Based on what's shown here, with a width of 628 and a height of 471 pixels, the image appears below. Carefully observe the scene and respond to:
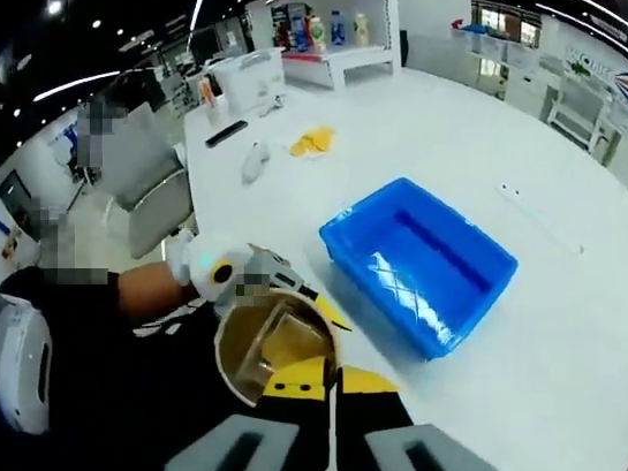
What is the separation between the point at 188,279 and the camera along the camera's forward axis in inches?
9.36

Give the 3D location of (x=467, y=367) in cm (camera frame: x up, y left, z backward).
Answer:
(-17.2, -19.4, -23.3)

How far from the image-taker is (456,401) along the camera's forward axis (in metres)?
0.210

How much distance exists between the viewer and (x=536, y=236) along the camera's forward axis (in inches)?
12.29

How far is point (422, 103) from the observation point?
2.310 ft

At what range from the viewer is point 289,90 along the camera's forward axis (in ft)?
3.412

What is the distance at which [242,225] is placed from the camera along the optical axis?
0.492 m

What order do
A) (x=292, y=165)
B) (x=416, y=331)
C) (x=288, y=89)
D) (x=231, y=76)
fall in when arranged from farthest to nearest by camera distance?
(x=288, y=89) > (x=231, y=76) > (x=292, y=165) > (x=416, y=331)

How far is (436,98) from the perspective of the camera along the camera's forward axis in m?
0.725

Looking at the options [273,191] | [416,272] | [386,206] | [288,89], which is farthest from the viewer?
[288,89]

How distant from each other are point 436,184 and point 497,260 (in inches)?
9.20

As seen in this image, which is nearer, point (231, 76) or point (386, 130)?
point (386, 130)

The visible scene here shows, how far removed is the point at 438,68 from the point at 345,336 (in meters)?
2.404

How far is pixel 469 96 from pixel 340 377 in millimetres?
1085

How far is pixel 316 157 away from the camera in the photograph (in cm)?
58.5

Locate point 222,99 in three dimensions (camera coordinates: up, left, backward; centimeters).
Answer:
(85.6, 59.4, -128.9)

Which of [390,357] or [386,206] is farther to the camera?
[386,206]

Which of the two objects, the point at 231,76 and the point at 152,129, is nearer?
the point at 231,76

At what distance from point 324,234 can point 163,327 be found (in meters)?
0.443

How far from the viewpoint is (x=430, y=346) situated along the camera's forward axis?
0.206m

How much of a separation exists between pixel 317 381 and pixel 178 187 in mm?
1386

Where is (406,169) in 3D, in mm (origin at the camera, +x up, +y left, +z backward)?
(145, -198, -489)

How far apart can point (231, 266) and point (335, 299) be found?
16.8 centimetres
